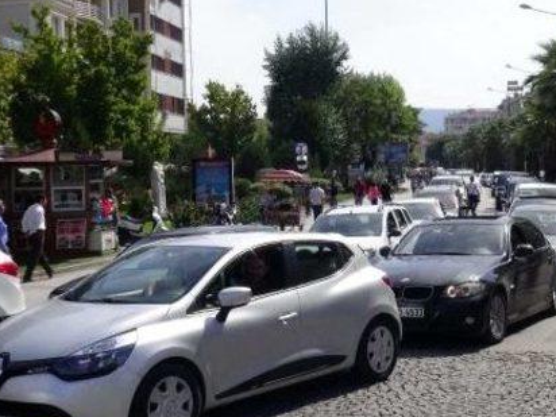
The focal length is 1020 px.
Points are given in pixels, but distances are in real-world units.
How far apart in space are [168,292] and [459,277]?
4.80 metres

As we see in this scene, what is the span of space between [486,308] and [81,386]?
5.85 m

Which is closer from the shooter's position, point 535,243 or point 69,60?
point 535,243

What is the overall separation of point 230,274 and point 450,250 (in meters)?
5.64

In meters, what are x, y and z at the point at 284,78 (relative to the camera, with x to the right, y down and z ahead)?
(0.46, -9.76, 76.84)

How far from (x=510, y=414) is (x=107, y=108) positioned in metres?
34.3

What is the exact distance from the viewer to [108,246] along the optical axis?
1102 inches

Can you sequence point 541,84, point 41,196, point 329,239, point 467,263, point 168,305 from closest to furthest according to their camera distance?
point 168,305
point 329,239
point 467,263
point 41,196
point 541,84

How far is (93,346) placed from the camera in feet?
21.9

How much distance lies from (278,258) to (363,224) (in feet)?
33.5

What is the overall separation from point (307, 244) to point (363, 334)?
3.24ft

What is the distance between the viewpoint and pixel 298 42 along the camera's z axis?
3038 inches

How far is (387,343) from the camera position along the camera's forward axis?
9356 millimetres

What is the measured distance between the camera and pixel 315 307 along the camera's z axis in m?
8.38

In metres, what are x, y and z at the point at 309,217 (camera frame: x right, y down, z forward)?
(1.43, 0.43, 45.83)

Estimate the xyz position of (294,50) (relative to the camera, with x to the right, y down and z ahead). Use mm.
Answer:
(1271, -11884, 76793)

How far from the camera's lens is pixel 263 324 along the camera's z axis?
7.82m

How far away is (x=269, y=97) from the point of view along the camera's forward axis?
7690 cm

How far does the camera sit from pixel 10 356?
678 centimetres

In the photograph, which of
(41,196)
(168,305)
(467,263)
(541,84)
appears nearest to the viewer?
(168,305)

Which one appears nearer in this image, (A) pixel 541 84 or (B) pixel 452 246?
(B) pixel 452 246

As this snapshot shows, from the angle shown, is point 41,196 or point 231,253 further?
point 41,196

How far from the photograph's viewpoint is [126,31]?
141ft
